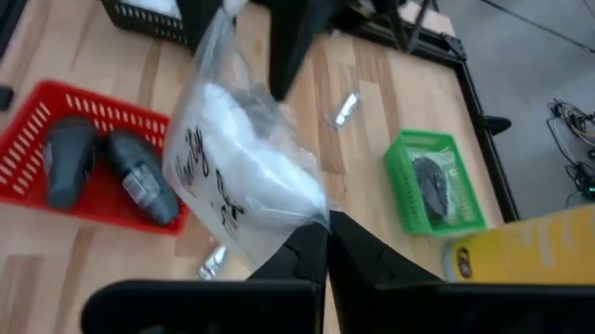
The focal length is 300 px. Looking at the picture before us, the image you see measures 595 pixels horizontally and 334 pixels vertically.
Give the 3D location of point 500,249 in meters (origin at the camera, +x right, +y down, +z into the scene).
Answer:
(0.248, 0.099, 0.366)

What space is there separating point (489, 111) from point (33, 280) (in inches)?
111.69

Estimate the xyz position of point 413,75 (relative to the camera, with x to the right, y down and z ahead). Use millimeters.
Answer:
(228, -183, 594)

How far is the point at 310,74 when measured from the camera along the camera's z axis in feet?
1.579

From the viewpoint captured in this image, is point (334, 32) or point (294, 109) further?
point (334, 32)

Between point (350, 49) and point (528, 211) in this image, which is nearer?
point (350, 49)

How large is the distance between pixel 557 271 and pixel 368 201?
8.42 inches

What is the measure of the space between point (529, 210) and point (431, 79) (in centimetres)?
205.6

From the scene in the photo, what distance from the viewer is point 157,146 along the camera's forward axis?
1.086 feet

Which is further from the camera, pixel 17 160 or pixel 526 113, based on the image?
pixel 526 113

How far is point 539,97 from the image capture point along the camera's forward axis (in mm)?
2829

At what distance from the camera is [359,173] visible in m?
0.442

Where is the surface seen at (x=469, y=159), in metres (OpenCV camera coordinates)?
(0.319, -0.017, 0.559)

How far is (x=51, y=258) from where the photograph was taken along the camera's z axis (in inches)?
10.37

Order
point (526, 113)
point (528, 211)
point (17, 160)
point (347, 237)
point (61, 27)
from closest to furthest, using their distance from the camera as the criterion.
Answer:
point (347, 237)
point (17, 160)
point (61, 27)
point (528, 211)
point (526, 113)

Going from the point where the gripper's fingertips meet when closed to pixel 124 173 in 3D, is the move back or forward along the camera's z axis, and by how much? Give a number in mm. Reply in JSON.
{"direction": "forward", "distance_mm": 165}

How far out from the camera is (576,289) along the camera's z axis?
3.5cm

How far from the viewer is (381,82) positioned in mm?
546

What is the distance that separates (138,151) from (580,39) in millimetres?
5474

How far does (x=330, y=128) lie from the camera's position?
0.454 meters

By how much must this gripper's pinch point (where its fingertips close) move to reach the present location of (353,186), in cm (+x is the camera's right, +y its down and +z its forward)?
(6.9, 0.7, 31.9)

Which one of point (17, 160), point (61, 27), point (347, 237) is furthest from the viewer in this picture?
point (61, 27)

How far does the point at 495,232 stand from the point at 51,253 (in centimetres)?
48.8

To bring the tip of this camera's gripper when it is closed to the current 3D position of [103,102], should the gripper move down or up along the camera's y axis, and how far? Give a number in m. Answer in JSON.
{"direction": "up", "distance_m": 0.081}

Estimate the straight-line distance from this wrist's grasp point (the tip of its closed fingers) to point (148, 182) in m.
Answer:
0.218

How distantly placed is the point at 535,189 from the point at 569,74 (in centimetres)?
204.3

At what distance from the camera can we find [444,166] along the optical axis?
45.5 cm
